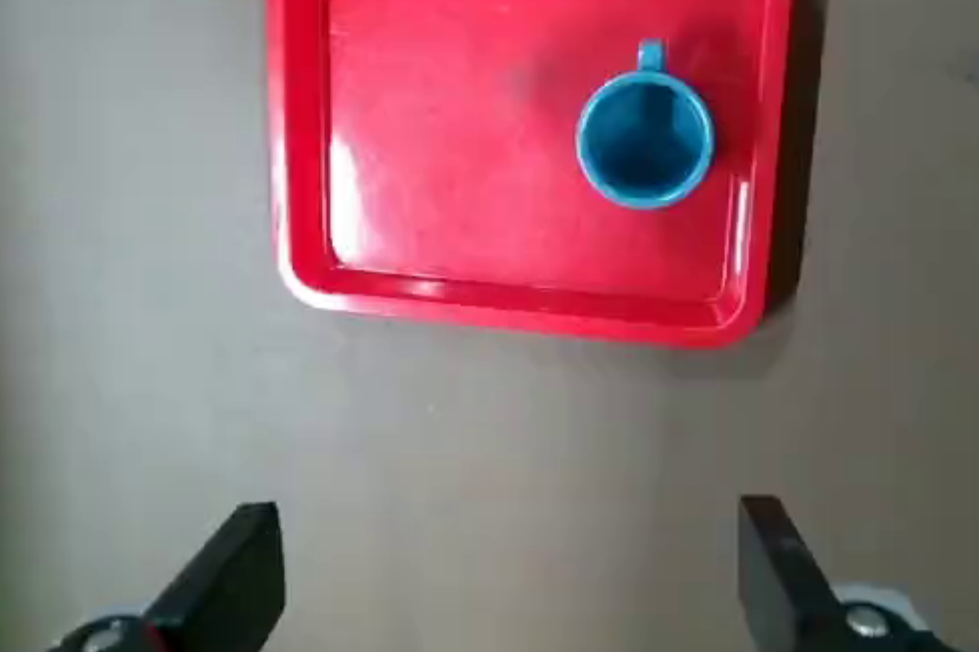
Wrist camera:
Q1. If we cropped this photo down to only its right half, would the blue cup still be in it?
A1. yes

Q2. Suppose a robot must pull the blue cup, not push it, so it ends up further off-centre in the image. Which side of the blue cup should the gripper hold, right or left?
A2. right

